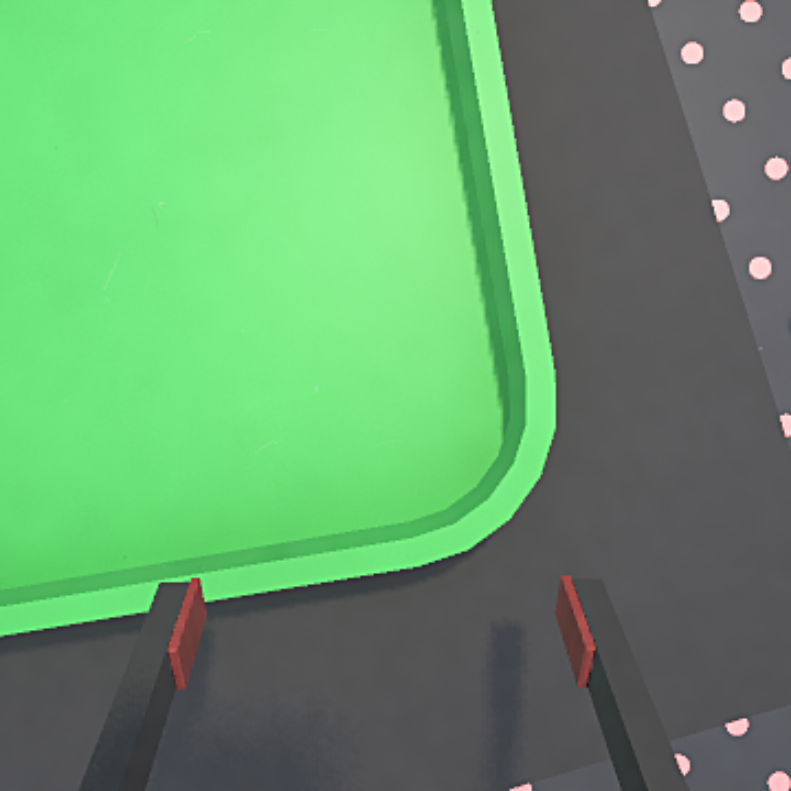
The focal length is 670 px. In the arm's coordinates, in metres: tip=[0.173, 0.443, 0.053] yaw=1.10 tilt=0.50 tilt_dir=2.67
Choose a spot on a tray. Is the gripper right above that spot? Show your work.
Tray: pixel (93, 302)
Spot straight below the gripper: (379, 565)
Offset right in the picture ≈ -0.081 m
Offset up in the picture ≈ 0.070 m
Picture right, in the arm's axes = (cos(yaw), sin(yaw)) = (cos(1.10), sin(1.10)) = (0.454, 0.891)
Picture up, in the arm's axes = (-sin(yaw), cos(yaw)) = (-0.891, 0.454)
Move = offset right × picture right + offset up × picture up = -0.081 × (0.454, 0.891) + 0.070 × (-0.891, 0.454) = (-0.099, -0.040) m
Goal = tip + move = (0.173, 0.443) + (-0.099, -0.040) = (0.074, 0.403) m
Length of the move = √((-0.099)² + (-0.040)²) = 0.107 m
Lined up (within 0.02 m)? 0.107 ≥ 0.02, so no
